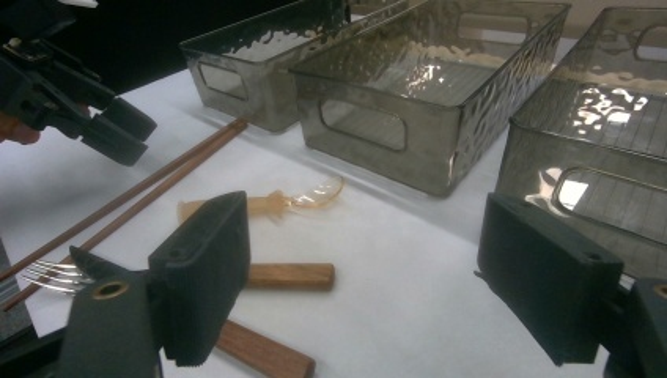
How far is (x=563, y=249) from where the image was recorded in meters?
0.067

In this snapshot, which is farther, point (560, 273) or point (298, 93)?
point (298, 93)

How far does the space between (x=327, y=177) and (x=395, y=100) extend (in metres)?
0.094

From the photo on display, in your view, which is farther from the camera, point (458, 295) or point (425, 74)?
point (425, 74)

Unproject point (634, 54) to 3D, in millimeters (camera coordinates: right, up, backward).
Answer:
(294, 131, -331)

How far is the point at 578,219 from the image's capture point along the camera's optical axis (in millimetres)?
191

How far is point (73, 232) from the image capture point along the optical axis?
273 mm

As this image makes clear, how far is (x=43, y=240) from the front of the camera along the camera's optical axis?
0.269 meters

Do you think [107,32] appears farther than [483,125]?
Yes

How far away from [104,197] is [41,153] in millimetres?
146

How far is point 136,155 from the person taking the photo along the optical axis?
0.274 meters

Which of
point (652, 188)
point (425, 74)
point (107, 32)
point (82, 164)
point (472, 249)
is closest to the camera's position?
point (652, 188)

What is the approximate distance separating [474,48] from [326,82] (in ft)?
0.869

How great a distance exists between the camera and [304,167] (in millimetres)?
308

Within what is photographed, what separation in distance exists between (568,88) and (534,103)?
124 mm

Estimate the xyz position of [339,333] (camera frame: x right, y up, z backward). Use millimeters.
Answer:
(3, -79, -187)

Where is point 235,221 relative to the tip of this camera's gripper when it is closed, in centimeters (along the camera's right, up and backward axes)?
(-3.4, -0.2, 2.6)

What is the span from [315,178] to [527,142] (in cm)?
16.4

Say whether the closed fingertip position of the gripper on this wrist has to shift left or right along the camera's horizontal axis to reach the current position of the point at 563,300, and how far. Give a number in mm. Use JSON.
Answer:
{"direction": "right", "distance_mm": 37}

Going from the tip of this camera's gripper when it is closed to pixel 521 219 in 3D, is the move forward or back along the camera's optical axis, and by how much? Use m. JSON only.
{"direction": "back", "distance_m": 0.033}

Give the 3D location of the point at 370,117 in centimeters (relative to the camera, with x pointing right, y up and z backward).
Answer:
(3.1, 6.0, -28.6)

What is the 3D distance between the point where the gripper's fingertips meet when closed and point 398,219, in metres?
0.141

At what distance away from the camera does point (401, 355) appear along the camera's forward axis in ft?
0.573

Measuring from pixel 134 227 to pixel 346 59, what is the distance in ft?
0.806

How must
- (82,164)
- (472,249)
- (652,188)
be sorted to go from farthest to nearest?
(82,164) > (472,249) > (652,188)

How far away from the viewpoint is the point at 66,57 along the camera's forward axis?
0.291 meters

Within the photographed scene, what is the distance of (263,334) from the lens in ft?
0.626
